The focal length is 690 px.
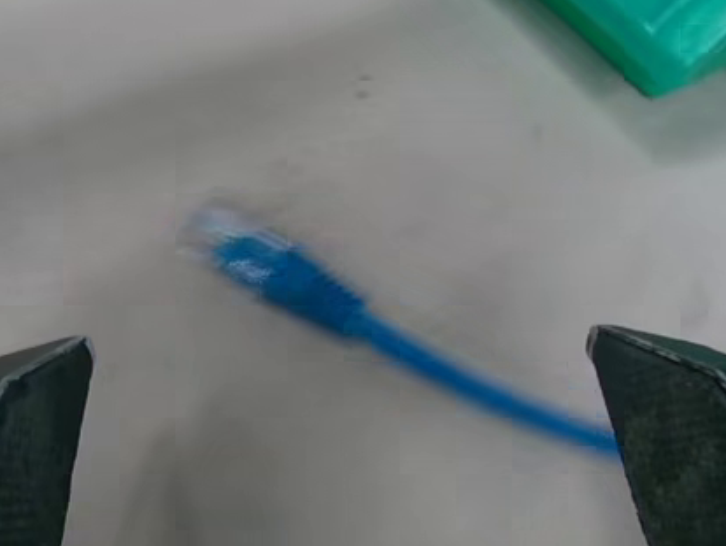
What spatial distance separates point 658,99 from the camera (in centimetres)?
19.0

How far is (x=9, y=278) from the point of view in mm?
125

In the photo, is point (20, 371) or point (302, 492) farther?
point (302, 492)

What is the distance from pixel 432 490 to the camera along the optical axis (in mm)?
117

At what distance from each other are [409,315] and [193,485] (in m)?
0.052

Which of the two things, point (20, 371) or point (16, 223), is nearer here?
point (20, 371)

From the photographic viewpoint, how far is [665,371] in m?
0.086

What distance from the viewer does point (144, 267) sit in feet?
0.434

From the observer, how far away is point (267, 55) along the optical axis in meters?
0.174

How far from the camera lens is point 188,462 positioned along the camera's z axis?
0.113 metres

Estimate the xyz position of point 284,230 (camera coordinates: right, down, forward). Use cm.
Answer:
(-1.7, -0.9, 14.4)

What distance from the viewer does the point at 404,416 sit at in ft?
0.410

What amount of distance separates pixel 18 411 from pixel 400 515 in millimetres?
66

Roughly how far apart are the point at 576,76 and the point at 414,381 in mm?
105

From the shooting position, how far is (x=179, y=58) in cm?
16.8

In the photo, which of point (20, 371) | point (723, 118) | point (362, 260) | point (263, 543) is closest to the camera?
point (20, 371)

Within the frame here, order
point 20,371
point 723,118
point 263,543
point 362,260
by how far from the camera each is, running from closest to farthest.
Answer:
point 20,371
point 263,543
point 362,260
point 723,118

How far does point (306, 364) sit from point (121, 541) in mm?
44

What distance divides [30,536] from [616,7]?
168 millimetres

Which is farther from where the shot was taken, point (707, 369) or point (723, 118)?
point (723, 118)

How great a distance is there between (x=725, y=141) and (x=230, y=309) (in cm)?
13.3

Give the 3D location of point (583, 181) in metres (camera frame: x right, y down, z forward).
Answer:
(0.050, -0.021, 0.168)

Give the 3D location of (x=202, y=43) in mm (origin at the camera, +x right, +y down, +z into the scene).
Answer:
(-41, -58, 173)
